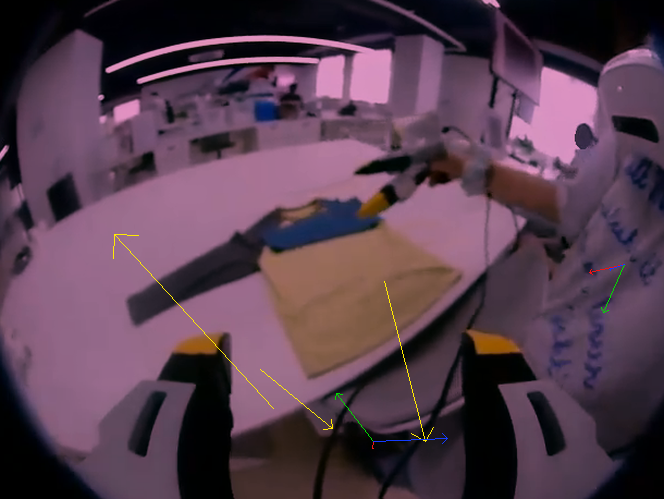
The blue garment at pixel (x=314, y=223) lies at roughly 57.8 cm from the camera.
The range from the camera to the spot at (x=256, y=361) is 29.7 cm.
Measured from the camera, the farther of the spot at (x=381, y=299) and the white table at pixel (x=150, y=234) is the white table at pixel (x=150, y=234).
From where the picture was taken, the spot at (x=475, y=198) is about 77.8 cm away.
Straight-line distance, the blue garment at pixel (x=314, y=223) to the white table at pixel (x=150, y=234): 48.8 cm.
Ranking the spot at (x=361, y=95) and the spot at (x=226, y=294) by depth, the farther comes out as the spot at (x=361, y=95).
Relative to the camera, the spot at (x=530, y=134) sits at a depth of 205.3 cm.
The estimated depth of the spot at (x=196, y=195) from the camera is 71.3 cm.
